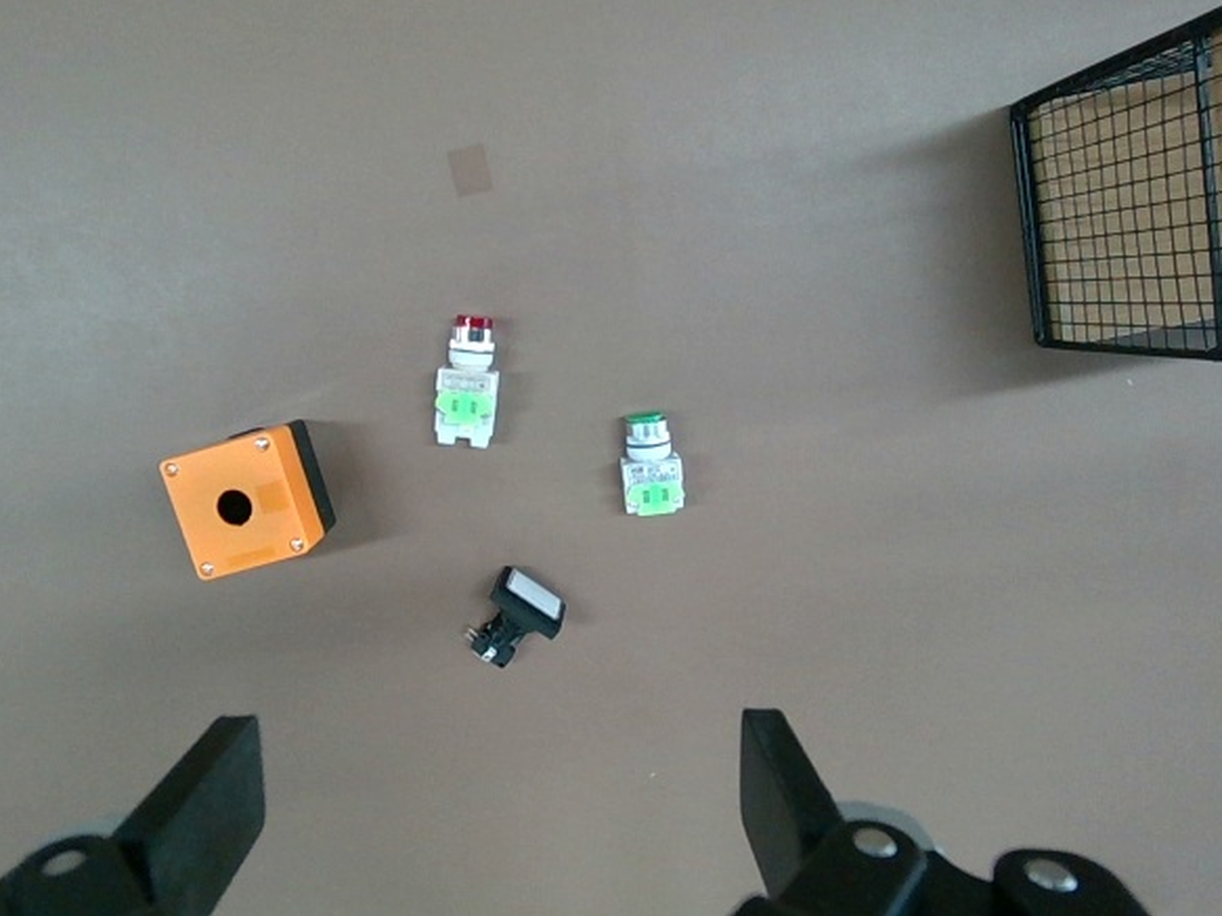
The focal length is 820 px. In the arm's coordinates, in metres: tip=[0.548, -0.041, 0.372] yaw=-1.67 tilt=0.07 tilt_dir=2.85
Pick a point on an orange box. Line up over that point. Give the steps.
Orange box: pixel (250, 499)
Where the gripper would land: (549, 430)
Error right in the image ≈ -0.181 m
Error up in the image ≈ -0.031 m
Image right, in the arm's axes = (cos(yaw), sin(yaw)) = (cos(-1.67), sin(-1.67)) = (-0.099, -0.995)
Image up, in the arm's axes = (-sin(yaw), cos(yaw)) = (0.995, -0.099)
Move = error right · image right + error up · image up = -0.181 · (-0.099, -0.995) + (-0.031) · (0.995, -0.099) = (-0.013, 0.183) m
Goal = tip + move = (0.548, -0.041) + (-0.013, 0.183) = (0.535, 0.142) m
Length of the move = √((-0.013)² + 0.183²) = 0.183 m
Lined up before the move (within 0.02 m)? 0.183 ≥ 0.02, so no
